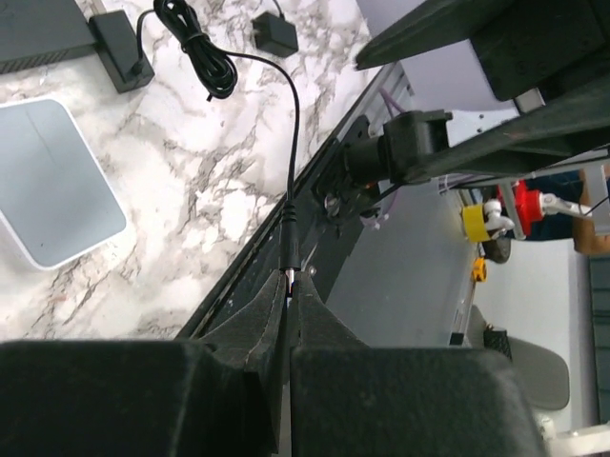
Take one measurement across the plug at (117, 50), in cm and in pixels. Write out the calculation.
Actual size ≈ 3.0 cm
Opposite edges: (100, 59), (136, 42)
Size in the image = √((136 − 100)² + (59 − 42)²) = 40 px
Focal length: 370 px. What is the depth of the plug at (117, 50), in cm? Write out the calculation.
Depth = focal length × actual size / size in the image = 370 × 3.0 / 40 = 27.8 cm
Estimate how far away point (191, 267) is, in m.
0.339
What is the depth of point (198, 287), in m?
0.343
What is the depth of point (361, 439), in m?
0.028
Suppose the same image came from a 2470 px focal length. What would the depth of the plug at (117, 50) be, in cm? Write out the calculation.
Depth = focal length × actual size / size in the image = 2470 × 3.0 / 40 = 185.2 cm
